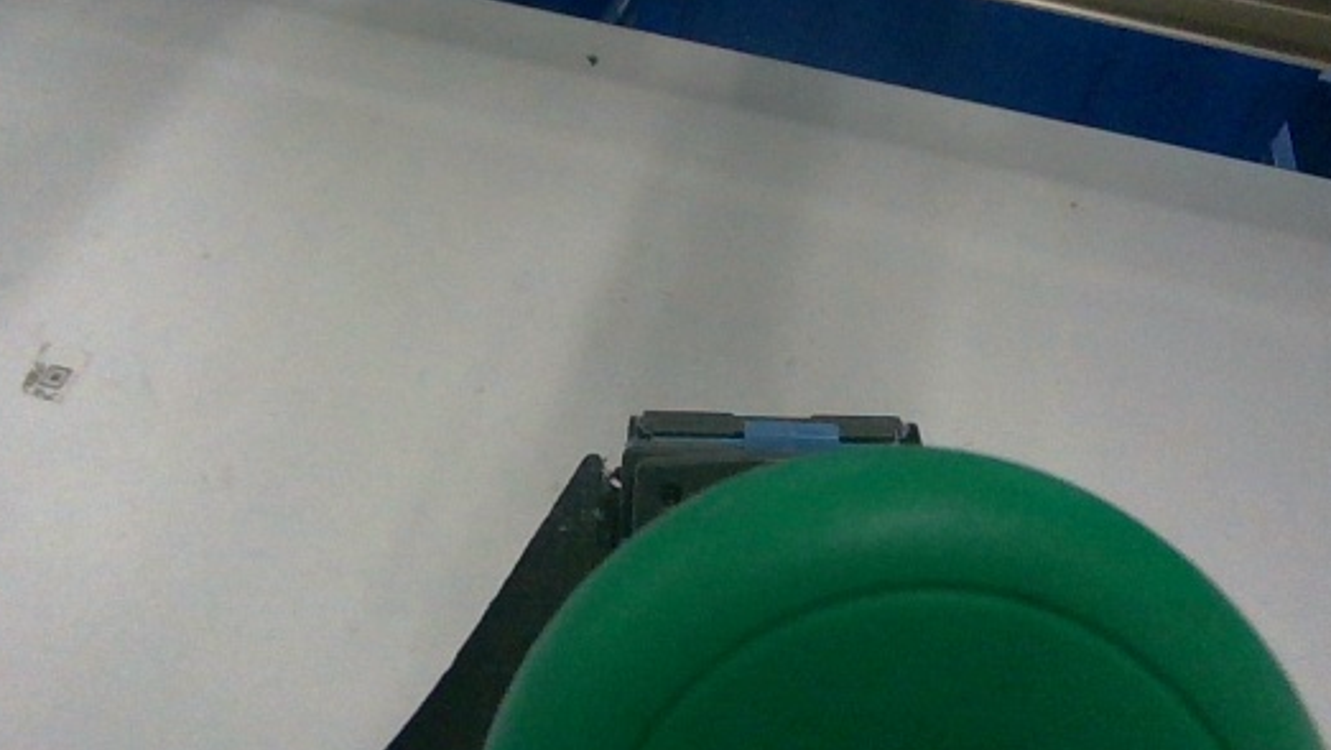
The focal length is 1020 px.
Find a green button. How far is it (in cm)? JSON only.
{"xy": [911, 677], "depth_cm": 6.0}
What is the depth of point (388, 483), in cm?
31.7
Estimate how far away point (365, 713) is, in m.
0.273
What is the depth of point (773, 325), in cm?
35.9
